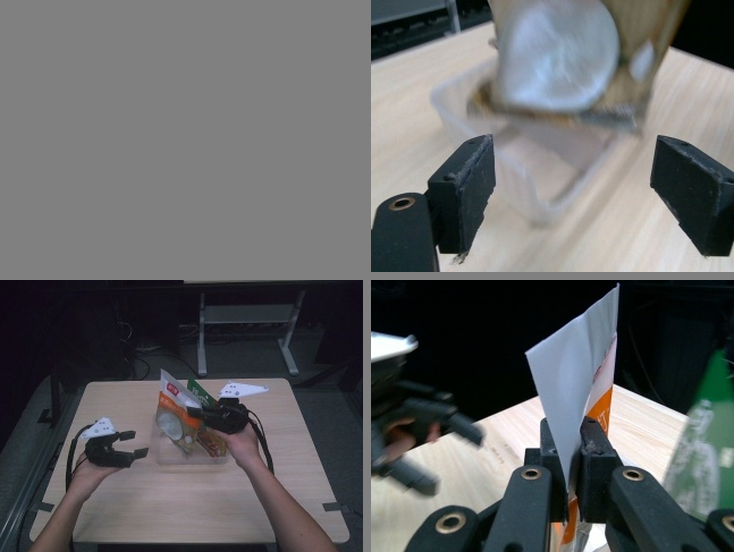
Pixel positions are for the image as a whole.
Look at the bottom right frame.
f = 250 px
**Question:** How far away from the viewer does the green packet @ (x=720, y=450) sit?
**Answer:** 118 mm

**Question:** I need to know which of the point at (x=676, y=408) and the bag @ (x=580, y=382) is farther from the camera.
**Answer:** The point at (x=676, y=408)

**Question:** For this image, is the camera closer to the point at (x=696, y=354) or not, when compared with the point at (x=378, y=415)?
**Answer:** Nope

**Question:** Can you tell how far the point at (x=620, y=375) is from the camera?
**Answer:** 1507 mm

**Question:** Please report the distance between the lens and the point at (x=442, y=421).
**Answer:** 246 mm

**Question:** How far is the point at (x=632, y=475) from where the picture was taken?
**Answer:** 69 mm

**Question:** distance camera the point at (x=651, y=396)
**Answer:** 1501 mm

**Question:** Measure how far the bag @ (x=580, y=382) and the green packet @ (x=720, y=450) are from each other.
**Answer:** 86 mm

